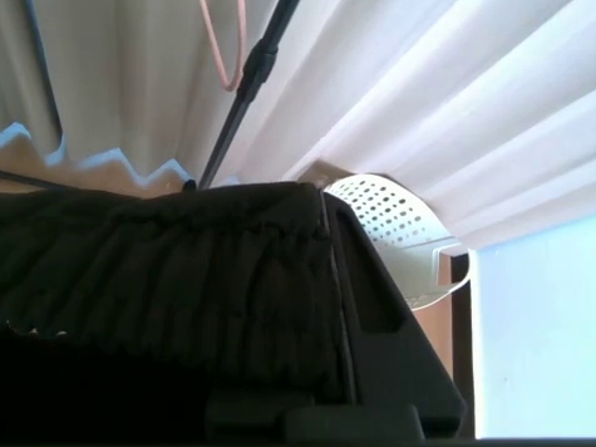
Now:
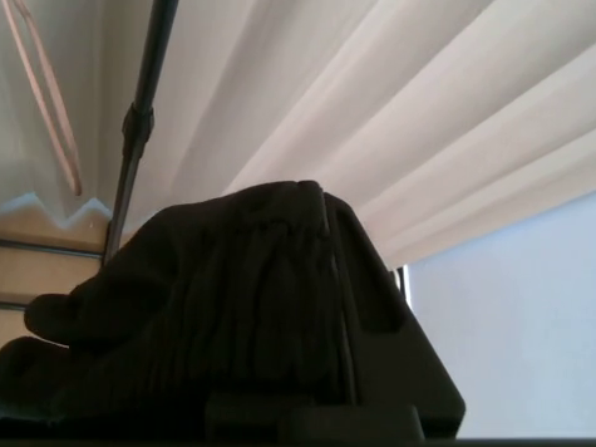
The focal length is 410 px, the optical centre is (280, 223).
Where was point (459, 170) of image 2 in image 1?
[553, 146]
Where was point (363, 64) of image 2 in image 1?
[470, 23]
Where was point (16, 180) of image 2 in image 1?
[107, 134]
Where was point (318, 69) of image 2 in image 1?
[425, 25]
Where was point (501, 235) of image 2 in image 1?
[586, 223]
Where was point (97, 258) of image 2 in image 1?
hidden
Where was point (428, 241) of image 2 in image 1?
[502, 226]
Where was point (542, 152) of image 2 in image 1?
out of view
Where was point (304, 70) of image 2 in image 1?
[410, 27]
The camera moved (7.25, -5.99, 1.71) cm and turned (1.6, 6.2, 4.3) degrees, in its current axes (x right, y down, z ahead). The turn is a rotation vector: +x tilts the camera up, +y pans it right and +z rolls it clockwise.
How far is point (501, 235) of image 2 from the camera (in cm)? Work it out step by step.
In image 1: (586, 223)
Lens distortion: small
Corrected for the turn = (586, 223) rotated by (-1.6, -6.2, -4.3) degrees = (521, 214)
Disparity in y = 214 - 235 = -21 px
Pixels from centre = 214 - 223 = -9 px
Depth = (focal length * move down - pixels from centre * move ahead) / disparity = (410 * (-5.99) - (-9) * 1.71) / (-21) = (-2455.9 - (-15.39)) / (-21) = -2440.51 / (-21) = 116.2 cm
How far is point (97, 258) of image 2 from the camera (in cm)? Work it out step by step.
In image 1: hidden, so can't triangulate
Depth by eye ~ 118.1 cm
